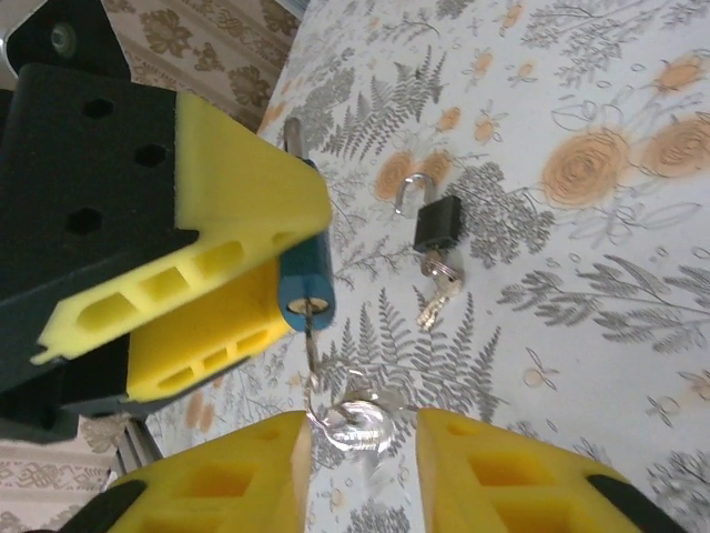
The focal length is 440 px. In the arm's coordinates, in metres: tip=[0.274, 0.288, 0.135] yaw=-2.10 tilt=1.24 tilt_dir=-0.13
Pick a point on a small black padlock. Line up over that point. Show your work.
Small black padlock: pixel (436, 224)
Spot straight below the gripper: (608, 482)
Offset right in the image ≈ -0.045 m
Offset up in the image ≈ 0.144 m
Image right, in the arm's axes = (cos(yaw), sin(yaw)) = (cos(-2.10), sin(-2.10)) = (-0.505, -0.863)
Image up, in the arm's axes = (-sin(yaw), cos(yaw)) = (0.863, -0.505)
Move = offset right × image right + offset up × image up = -0.045 × (-0.505, -0.863) + 0.144 × (0.863, -0.505) = (0.147, -0.034) m
Target = tip + move = (0.274, 0.288) + (0.147, -0.034) = (0.421, 0.254) m
Distance to move = √(0.147² + (-0.034)²) = 0.151 m
Lined up already (within 0.02 m)? 0.151 ≥ 0.02, so no
